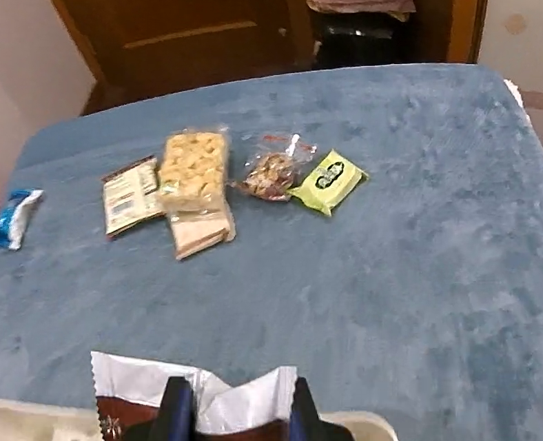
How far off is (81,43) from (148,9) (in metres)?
0.325

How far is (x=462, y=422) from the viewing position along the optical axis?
0.274 meters

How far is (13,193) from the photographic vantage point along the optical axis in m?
0.465

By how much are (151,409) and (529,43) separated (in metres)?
1.017

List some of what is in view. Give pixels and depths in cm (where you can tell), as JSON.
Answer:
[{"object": "green packet", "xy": [331, 181], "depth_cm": 39.7}, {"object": "red-edged white packet", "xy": [131, 202], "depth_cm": 42.5}, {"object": "rice cracker pack", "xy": [193, 171], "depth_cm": 39.2}, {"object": "clear nut bag", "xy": [269, 167]}]

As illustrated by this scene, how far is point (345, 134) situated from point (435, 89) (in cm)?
14.0

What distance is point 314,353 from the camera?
1.062 ft

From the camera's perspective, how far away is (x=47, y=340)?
0.364m

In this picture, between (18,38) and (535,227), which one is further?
(18,38)

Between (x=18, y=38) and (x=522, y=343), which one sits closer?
(x=522, y=343)

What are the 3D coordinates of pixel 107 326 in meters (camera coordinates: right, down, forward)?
(-0.153, 0.097, 0.364)

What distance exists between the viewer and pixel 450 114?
1.464 feet

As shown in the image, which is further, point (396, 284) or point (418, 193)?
point (418, 193)

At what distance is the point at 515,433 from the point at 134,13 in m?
1.663

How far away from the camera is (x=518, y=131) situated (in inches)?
16.56

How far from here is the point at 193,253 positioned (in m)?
0.393

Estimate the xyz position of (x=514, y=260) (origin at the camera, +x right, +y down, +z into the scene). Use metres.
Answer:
(0.223, 0.029, 0.340)

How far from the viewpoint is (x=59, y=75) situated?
1.399 metres
